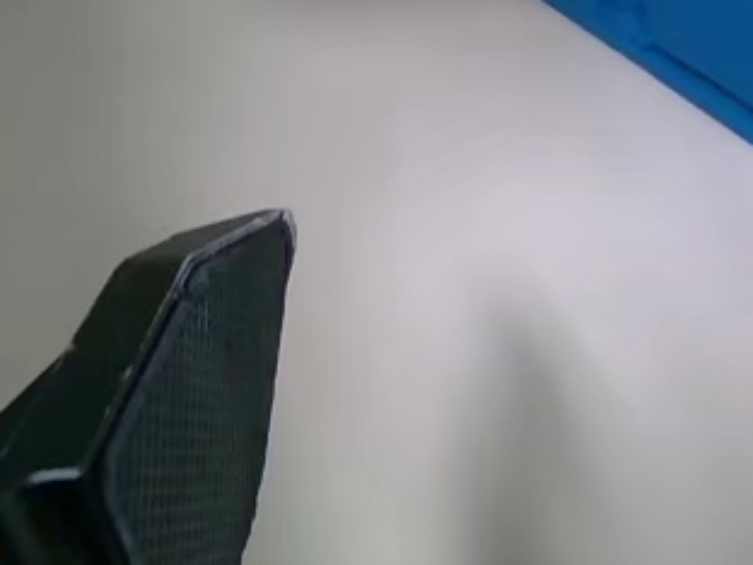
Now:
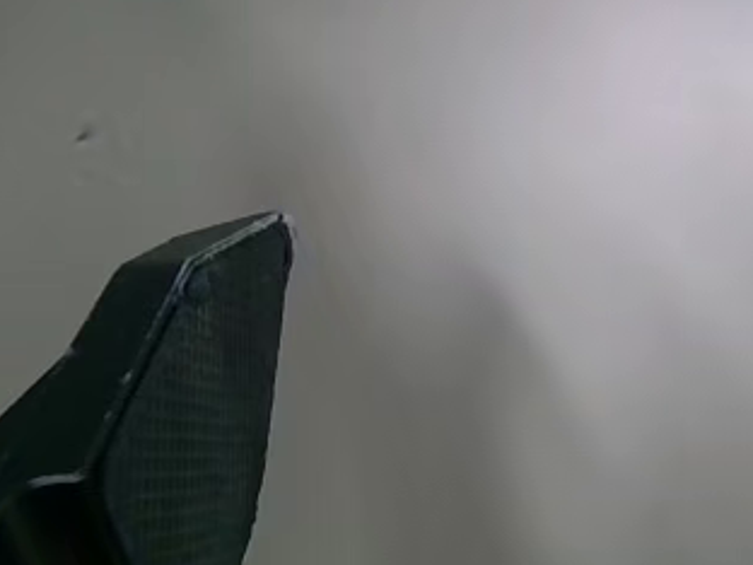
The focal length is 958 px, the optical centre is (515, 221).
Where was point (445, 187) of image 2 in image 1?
[327, 327]
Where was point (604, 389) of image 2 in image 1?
[445, 561]
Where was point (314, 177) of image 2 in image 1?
hidden
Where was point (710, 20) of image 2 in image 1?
[618, 175]
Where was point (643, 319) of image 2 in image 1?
[496, 490]
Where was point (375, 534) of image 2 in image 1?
out of view
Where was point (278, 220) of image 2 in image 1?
on the gripper
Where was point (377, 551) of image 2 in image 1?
out of view
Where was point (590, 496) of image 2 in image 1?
out of view
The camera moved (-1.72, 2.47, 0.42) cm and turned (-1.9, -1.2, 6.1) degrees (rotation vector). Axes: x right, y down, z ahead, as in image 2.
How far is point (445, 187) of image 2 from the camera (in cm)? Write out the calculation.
In image 1: (327, 327)
Lens distortion: small
With the camera's turn undone = (327, 327) rotated by (1.9, 1.2, -6.1) degrees = (359, 313)
Parallax in y = 313 - 187 = 126 px
Pixels from centre = 313 - 221 = 92 px
Depth = (focal length · move down - pixels from centre · move ahead) / parallax = (958 · 2.47 - 92 · 0.42) / 126 = (2366.26 - 38.64) / 126 = 2327.62 / 126 = 18.5 cm
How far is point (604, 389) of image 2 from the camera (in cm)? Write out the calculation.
In image 1: (445, 561)
Lens distortion: small
With the camera's turn undone = (445, 561) rotated by (1.9, 1.2, -6.1) degrees = (500, 530)
Parallax in y = 530 - 389 = 141 px
Pixels from centre = 530 - 221 = 309 px
Depth = (focal length · move down - pixels from centre · move ahead) / parallax = (958 · 2.47 - 309 · 0.42) / 141 = (2366.26 - 129.78) / 141 = 2236.48 / 141 = 15.9 cm
